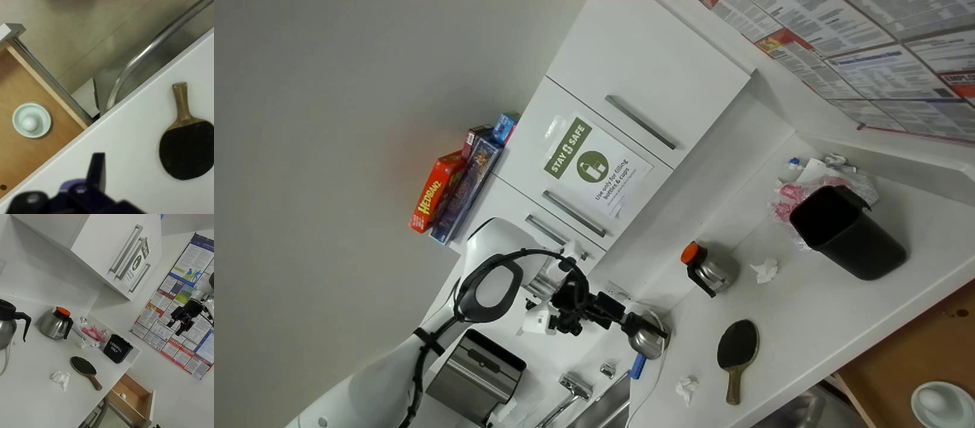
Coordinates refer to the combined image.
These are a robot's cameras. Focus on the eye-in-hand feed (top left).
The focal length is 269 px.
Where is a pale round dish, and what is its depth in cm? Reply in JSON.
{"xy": [45, 122], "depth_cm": 74.6}
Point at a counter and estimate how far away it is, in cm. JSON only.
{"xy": [125, 161], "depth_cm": 66.5}
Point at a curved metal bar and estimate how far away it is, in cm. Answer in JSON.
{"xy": [146, 51], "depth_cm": 68.5}
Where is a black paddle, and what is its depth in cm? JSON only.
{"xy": [189, 149], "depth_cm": 65.2}
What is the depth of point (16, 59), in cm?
67.7
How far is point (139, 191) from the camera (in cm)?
69.9
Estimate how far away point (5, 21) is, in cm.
144.5
